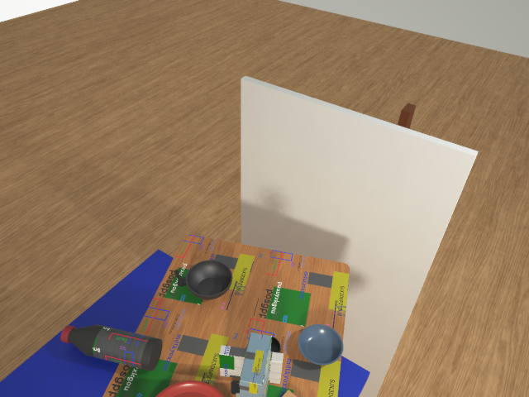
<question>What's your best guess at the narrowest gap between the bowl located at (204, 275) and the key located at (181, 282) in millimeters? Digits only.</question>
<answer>16</answer>
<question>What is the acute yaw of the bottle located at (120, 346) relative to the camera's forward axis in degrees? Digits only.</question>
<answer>79</answer>
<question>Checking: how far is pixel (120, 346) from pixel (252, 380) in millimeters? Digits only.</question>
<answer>282</answer>
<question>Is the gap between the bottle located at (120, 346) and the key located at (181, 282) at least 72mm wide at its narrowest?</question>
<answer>yes</answer>
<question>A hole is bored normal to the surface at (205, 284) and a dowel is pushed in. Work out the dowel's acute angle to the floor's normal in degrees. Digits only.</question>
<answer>0</answer>
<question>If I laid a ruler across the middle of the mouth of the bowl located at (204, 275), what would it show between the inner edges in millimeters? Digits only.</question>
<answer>92</answer>
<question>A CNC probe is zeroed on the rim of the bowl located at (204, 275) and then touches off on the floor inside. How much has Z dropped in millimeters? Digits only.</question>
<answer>31</answer>
